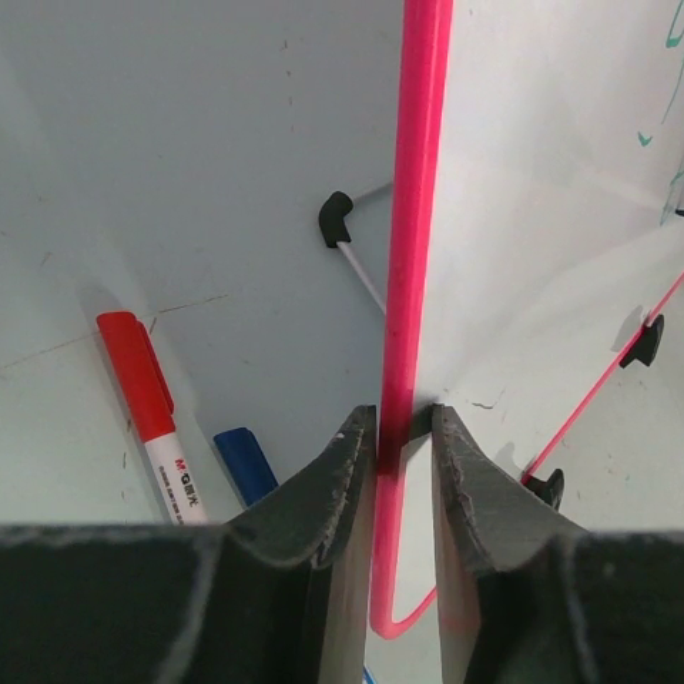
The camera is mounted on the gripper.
Moving forward 0.95 in along where it's aimed, does the hand stay short of the marker at (124, 334)?
A. No
B. Yes
B. Yes
Please report the left/right offset of the marker at (124, 334) from the gripper.
A. right: 3.5 in
B. left: 3.5 in
B. left: 3.5 in
